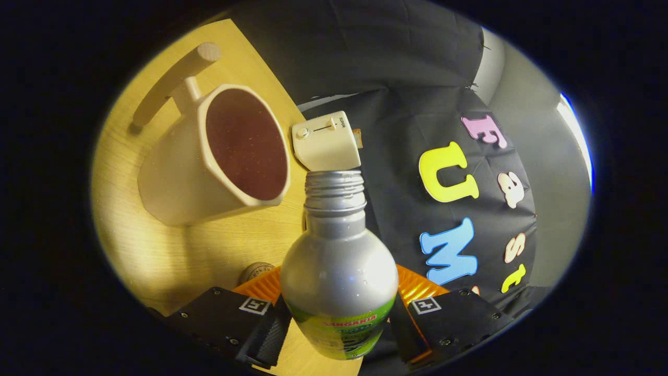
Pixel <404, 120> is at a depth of 76.1 centimeters.
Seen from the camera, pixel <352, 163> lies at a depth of 49.3 centimeters.
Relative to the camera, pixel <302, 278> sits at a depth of 7.2 centimeters.
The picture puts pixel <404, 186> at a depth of 68.6 centimeters.
